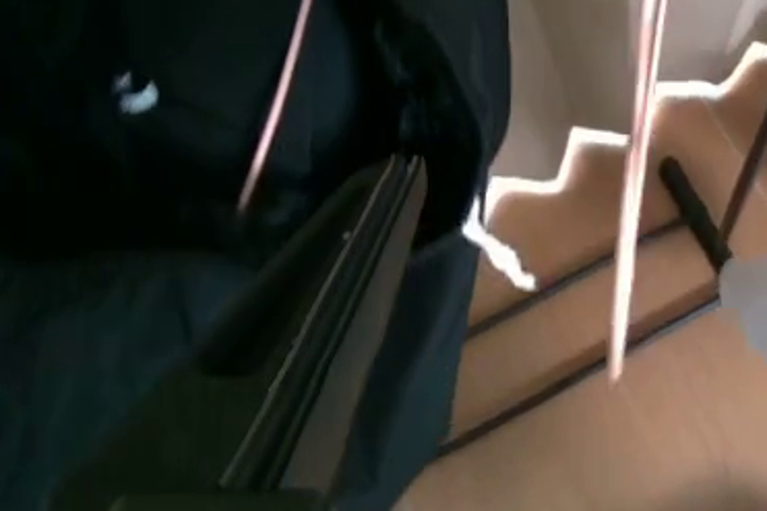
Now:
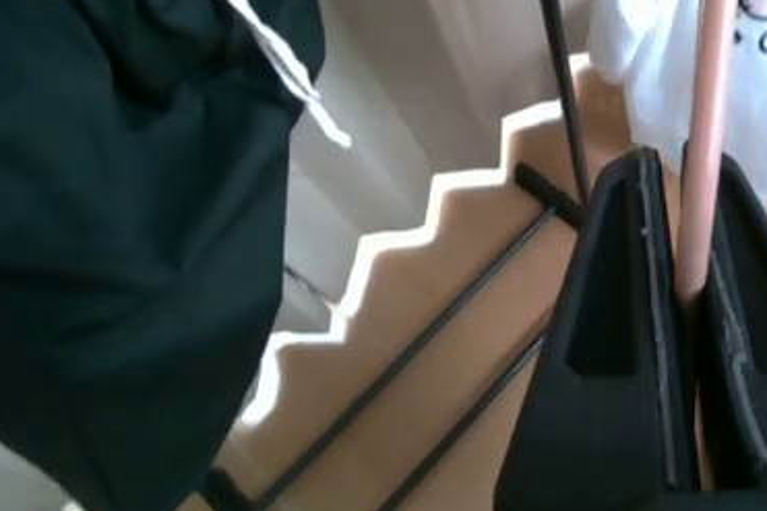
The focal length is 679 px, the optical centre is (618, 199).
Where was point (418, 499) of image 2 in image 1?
[477, 444]
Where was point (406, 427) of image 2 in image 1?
[486, 373]
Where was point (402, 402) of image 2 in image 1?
[489, 348]
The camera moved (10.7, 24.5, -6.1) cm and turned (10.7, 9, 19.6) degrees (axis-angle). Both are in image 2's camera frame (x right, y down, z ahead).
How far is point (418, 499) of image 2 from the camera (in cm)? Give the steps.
Same point in image 1: (477, 444)
Lens distortion: small
Corrected for the turn = (477, 444) rotated by (-10.7, -9, -19.6) degrees = (471, 670)
Parallax in y = 670 - 499 = 171 px
Pixels from centre = 670 - 199 = 471 px
Depth = (focal length · move down - pixels from centre · move ahead) / parallax = (679 · 24.5 - 471 · (-6.1)) / 171 = (16635.5 - (-2873.1)) / 171 = 19508.6 / 171 = 114.1 cm
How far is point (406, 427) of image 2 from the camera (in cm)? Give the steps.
Same point in image 1: (486, 373)
Lens distortion: small
Corrected for the turn = (486, 373) rotated by (-10.7, -9, -19.6) degrees = (456, 583)
Parallax in y = 583 - 427 = 156 px
Pixels from centre = 583 - 199 = 384 px
Depth = (focal length · move down - pixels from centre · move ahead) / parallax = (679 · 24.5 - 384 · (-6.1)) / 156 = (16635.5 - (-2342.4)) / 156 = 18977.9 / 156 = 121.7 cm
